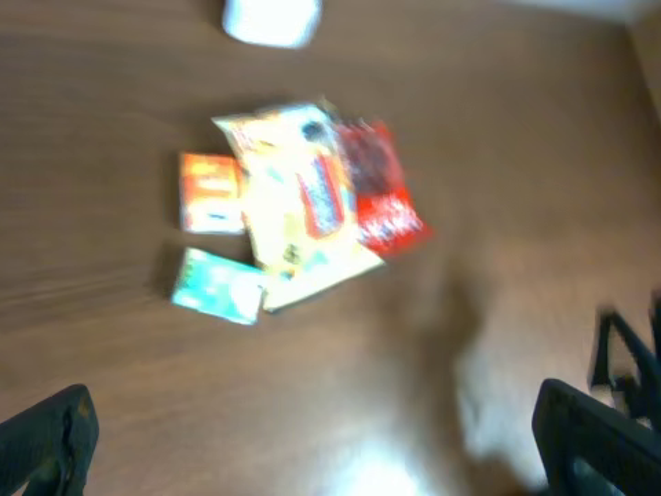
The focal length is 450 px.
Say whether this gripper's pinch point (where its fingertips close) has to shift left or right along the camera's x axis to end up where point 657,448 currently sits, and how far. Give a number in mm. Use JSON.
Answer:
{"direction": "right", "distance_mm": 54}

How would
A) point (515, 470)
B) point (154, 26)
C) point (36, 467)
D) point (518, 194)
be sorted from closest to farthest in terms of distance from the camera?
point (36, 467) → point (154, 26) → point (515, 470) → point (518, 194)

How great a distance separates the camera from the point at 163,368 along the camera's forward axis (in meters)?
0.40

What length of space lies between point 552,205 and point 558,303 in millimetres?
153

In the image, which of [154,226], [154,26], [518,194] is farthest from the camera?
[518,194]

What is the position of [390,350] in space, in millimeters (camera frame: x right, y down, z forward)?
(68, 117, 511)

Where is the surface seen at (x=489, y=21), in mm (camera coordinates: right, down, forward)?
(259, -371, 734)

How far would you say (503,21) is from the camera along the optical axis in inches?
29.61

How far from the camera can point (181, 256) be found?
432mm

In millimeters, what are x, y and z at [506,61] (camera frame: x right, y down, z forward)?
(284, -303, 730)

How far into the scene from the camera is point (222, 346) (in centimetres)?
43.0

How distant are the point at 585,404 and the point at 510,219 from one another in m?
0.61

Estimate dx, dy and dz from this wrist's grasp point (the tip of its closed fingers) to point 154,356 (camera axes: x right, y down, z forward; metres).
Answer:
(-0.157, 0.064, 0.307)

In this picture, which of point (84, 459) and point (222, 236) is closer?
point (84, 459)

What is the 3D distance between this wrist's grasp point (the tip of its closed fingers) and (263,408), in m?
0.37

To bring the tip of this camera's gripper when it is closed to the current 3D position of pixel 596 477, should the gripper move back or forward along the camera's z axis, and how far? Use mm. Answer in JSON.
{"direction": "back", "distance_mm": 18}

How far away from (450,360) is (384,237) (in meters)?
0.17

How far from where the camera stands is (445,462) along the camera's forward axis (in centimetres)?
50.9

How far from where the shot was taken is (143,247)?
1.375 ft

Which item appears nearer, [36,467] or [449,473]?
[36,467]

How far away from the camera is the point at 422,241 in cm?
56.7

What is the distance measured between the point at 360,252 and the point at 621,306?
50.6 cm

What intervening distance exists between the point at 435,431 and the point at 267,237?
0.965 feet

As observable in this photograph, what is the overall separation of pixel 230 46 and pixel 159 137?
147 mm

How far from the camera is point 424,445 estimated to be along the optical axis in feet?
1.65

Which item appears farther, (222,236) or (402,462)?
(402,462)

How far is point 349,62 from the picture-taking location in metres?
0.58
